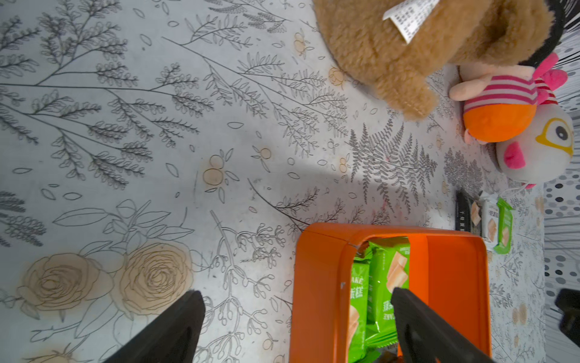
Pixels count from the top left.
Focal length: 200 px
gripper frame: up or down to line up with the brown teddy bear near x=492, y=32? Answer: up
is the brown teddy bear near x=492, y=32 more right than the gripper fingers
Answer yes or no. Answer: yes
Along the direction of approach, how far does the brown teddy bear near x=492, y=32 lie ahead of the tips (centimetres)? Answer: roughly 18.0 cm
